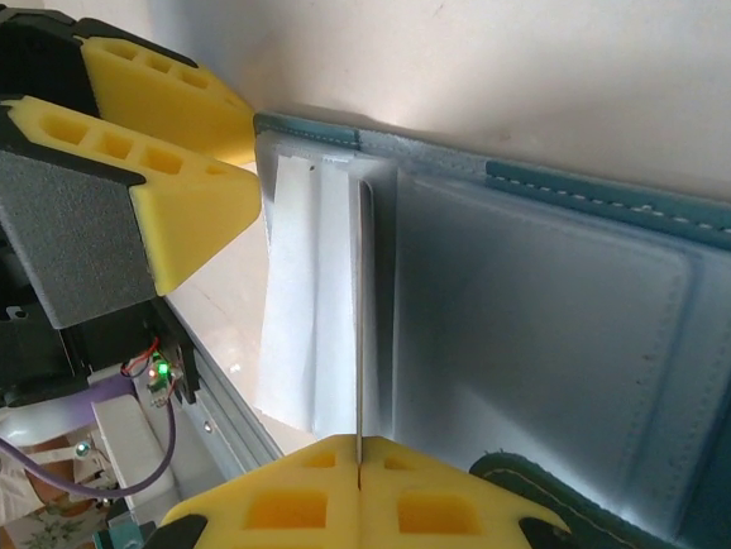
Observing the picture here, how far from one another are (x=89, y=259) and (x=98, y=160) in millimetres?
27

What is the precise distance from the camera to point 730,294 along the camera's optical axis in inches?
2.62

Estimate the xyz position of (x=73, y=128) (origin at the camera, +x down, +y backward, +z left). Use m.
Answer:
(-0.037, -0.124, 0.074)

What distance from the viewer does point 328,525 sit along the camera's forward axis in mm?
61

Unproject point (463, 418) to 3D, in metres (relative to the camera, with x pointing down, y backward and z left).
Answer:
(0.034, -0.118, -0.023)

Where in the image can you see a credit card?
(361, 321)

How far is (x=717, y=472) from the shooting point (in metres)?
0.07

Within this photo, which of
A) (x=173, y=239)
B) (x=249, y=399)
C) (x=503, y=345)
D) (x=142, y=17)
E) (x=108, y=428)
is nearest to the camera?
(x=503, y=345)

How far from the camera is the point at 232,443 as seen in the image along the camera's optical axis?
359 mm

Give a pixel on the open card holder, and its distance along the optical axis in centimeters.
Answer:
(560, 334), 9.0 centimeters

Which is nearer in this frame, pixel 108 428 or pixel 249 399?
pixel 249 399

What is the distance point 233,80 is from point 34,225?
93 mm

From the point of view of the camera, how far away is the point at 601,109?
7.8 cm

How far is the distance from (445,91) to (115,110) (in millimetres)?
121

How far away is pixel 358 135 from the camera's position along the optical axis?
0.424ft

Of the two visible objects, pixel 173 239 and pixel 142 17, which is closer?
pixel 173 239

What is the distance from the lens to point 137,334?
0.43 m

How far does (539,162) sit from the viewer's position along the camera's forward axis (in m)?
0.09

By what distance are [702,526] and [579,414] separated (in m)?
0.02
